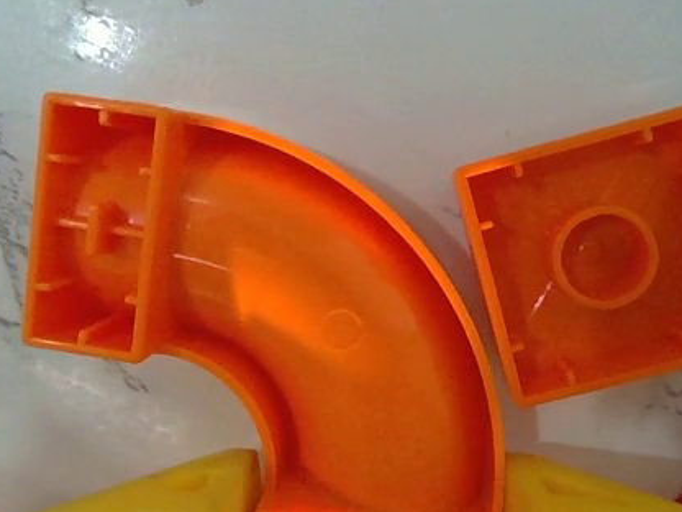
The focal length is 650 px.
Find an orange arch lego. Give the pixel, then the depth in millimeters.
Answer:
(340, 332), 83 millimeters

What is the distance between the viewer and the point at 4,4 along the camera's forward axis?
0.10m

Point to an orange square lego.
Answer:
(609, 250)

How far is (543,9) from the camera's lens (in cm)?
8.8

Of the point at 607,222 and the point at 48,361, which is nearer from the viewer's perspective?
the point at 607,222

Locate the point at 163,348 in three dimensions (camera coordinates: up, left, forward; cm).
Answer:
(-1.2, 2.3, 8.4)

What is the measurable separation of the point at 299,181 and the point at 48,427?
0.06 m

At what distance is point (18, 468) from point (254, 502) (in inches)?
1.63

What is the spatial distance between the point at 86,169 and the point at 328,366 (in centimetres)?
3.9

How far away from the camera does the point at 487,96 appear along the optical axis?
9.0 cm

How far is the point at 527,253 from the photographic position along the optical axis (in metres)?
0.08

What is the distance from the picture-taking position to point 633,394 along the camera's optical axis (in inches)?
3.67

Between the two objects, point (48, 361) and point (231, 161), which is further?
point (48, 361)

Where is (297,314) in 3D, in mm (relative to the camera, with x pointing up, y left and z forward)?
(-7, 5, 83)

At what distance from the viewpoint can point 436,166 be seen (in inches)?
3.63

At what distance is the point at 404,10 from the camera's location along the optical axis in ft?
0.29

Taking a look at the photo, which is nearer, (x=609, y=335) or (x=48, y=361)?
(x=609, y=335)

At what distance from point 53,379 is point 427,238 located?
6.2 cm

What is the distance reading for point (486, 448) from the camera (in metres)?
0.09
